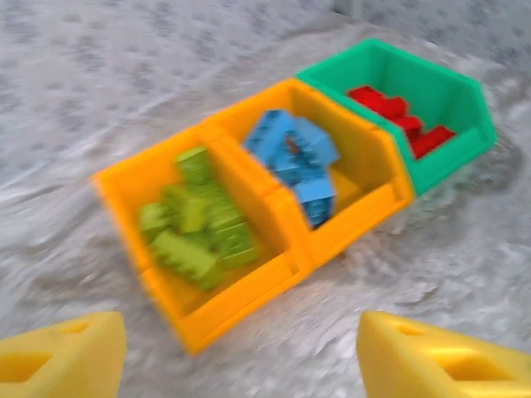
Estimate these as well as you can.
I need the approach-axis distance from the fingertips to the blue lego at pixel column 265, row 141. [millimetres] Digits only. 295
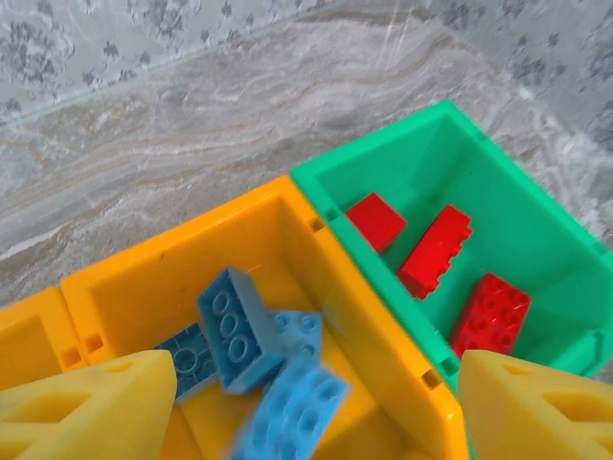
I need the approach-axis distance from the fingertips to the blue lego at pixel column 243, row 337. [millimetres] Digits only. 83
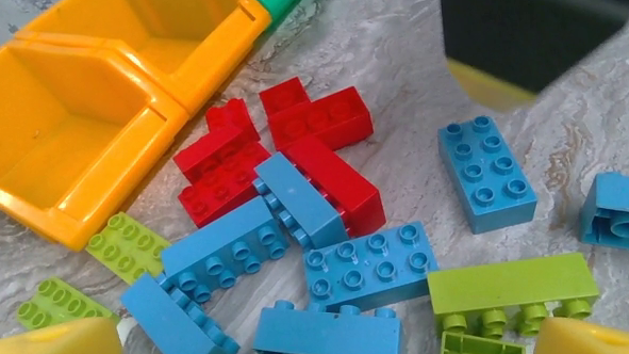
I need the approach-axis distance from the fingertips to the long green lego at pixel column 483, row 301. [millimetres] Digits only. 64
